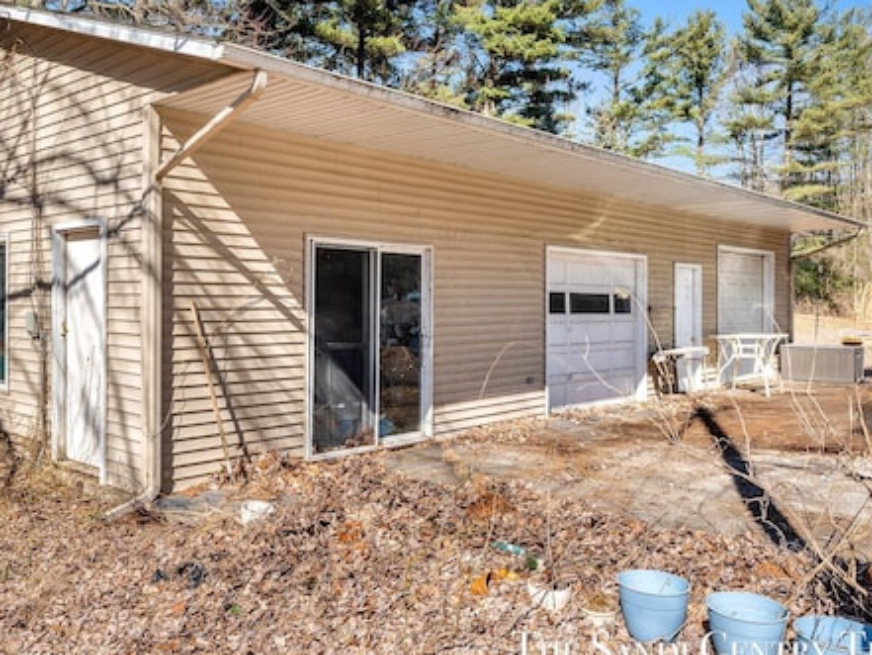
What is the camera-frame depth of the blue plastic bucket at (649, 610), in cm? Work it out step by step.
Edge pixels: (652, 569), (652, 642)
Real size across the view ~ 28.5 cm
Size in the image = 642 - 569 = 73 px
Focal length ~ 780 px
Depth = focal length * real size / size in the image = 780 * 28.5 / 73 = 304.5 cm
